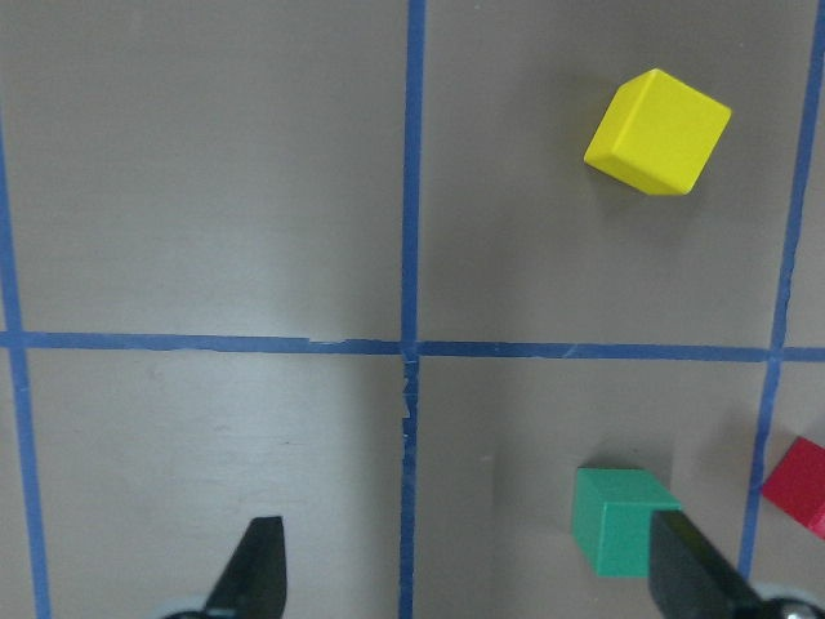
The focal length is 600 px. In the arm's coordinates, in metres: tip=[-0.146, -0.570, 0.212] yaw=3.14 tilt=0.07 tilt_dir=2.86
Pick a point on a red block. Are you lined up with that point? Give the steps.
Red block: at (794, 486)
Where the gripper would land: (413, 356)
Gap right in the picture ≈ 0.249 m
Gap up in the picture ≈ -0.094 m
Picture right, in the arm's axes = (cos(yaw), sin(yaw)) = (cos(3.14), sin(3.14)) = (-1.000, 0.002)
Picture up, in the arm's axes = (-sin(yaw), cos(yaw)) = (-0.002, -1.000)
Move = gap right × picture right + gap up × picture up = 0.249 × (-1.000, 0.002) + (-0.094) × (-0.002, -1.000) = (-0.249, 0.094) m
New position = tip + move = (-0.146, -0.570) + (-0.249, 0.094) = (-0.395, -0.476) m
Length of the move = √((-0.249)² + 0.094²) = 0.266 m
Lined up (within 0.02 m)? 0.266 ≥ 0.02, so no
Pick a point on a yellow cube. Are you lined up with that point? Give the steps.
Yellow cube: at (660, 129)
Where the gripper would land: (413, 356)
Gap right in the picture ≈ 0.131 m
Gap up in the picture ≈ 0.129 m
Picture right, in the arm's axes = (cos(yaw), sin(yaw)) = (cos(3.14), sin(3.14)) = (-1.000, 0.002)
Picture up, in the arm's axes = (-sin(yaw), cos(yaw)) = (-0.002, -1.000)
Move = gap right × picture right + gap up × picture up = 0.131 × (-1.000, 0.002) + 0.129 × (-0.002, -1.000) = (-0.131, -0.129) m
New position = tip + move = (-0.146, -0.570) + (-0.131, -0.129) = (-0.277, -0.699) m
Length of the move = √((-0.131)² + (-0.129)²) = 0.184 m
Lined up (within 0.02 m)? 0.184 ≥ 0.02, so no
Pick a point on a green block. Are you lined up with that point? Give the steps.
Green block: at (616, 499)
Where the gripper would land: (413, 356)
Gap right in the picture ≈ 0.118 m
Gap up in the picture ≈ -0.084 m
Picture right, in the arm's axes = (cos(yaw), sin(yaw)) = (cos(3.14), sin(3.14)) = (-1.000, 0.002)
Picture up, in the arm's axes = (-sin(yaw), cos(yaw)) = (-0.002, -1.000)
Move = gap right × picture right + gap up × picture up = 0.118 × (-1.000, 0.002) + (-0.084) × (-0.002, -1.000) = (-0.118, 0.084) m
New position = tip + move = (-0.146, -0.570) + (-0.118, 0.084) = (-0.264, -0.486) m
Length of the move = √((-0.118)² + 0.084²) = 0.145 m
Lined up (within 0.02 m)? 0.145 ≥ 0.02, so no
